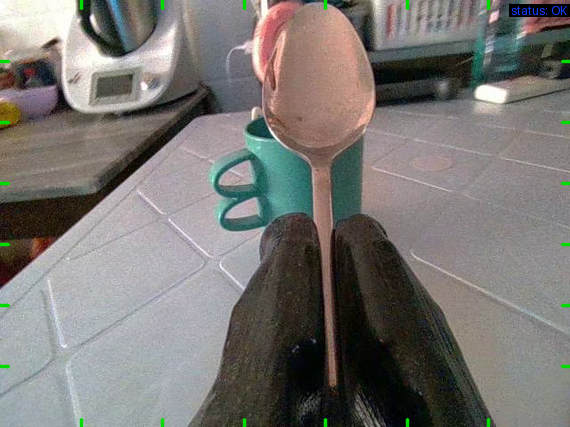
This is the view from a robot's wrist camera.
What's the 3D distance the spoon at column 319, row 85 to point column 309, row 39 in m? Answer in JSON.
{"estimate_m": 0.018}
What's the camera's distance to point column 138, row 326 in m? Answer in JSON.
{"estimate_m": 0.219}
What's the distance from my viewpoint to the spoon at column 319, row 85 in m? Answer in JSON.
{"estimate_m": 0.134}
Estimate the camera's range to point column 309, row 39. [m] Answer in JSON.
{"estimate_m": 0.135}
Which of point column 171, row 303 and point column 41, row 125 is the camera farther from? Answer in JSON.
{"estimate": "point column 41, row 125"}
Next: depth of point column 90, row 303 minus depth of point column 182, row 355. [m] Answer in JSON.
{"estimate_m": 0.050}
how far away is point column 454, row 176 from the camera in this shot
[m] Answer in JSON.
{"estimate_m": 0.354}
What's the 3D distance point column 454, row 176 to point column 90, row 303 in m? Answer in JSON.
{"estimate_m": 0.332}
